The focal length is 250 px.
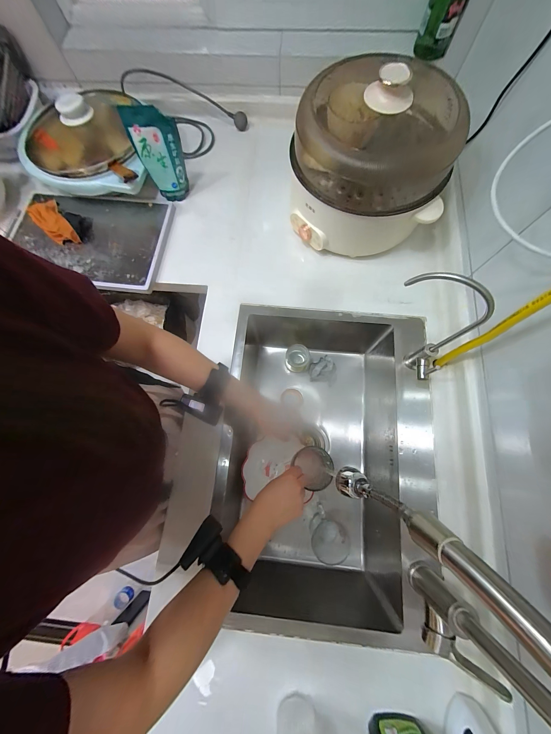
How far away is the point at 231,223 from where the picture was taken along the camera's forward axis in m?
0.680

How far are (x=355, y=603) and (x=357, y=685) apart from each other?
10.6 cm

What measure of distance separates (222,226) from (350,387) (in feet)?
2.025

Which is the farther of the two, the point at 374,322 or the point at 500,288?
the point at 374,322

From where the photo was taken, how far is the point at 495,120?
52.5cm

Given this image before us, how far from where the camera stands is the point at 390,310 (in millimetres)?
620

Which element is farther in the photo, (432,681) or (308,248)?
(308,248)

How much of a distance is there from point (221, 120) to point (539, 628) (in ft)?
3.917

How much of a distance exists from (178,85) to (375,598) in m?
1.433

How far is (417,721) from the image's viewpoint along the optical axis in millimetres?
419

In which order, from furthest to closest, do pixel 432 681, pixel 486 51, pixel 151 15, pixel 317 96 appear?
1. pixel 151 15
2. pixel 486 51
3. pixel 317 96
4. pixel 432 681

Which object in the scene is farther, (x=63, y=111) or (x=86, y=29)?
(x=86, y=29)

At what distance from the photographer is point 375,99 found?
46.3cm

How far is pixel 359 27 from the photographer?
2.243 ft

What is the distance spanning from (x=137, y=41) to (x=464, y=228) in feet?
3.531

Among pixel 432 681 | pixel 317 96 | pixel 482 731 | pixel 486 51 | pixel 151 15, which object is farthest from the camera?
pixel 151 15

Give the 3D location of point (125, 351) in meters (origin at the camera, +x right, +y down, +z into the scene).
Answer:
(-0.219, -0.022, 0.371)

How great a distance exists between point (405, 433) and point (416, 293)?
0.339 m

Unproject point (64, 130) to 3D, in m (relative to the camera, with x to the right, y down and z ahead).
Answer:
(-0.557, -0.623, 0.668)

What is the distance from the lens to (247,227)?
26.55 inches

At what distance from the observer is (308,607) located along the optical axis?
1.628 ft

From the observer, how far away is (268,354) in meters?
0.788

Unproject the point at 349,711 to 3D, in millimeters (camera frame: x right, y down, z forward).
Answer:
(123, 572, 420)
